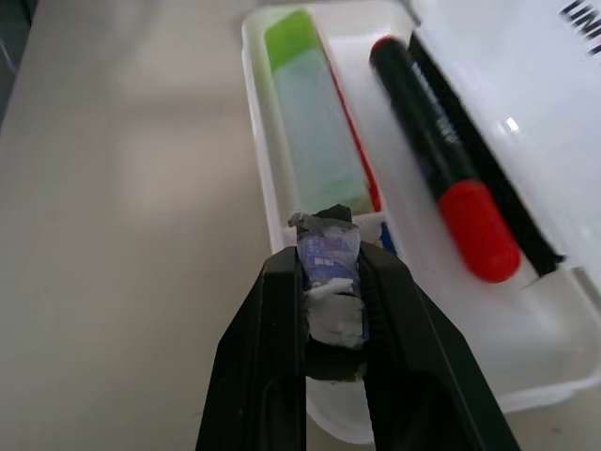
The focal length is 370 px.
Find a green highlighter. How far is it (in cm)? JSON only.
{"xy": [326, 160], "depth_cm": 14.7}
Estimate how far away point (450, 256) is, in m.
0.141
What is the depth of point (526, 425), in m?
0.107
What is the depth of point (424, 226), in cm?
14.8
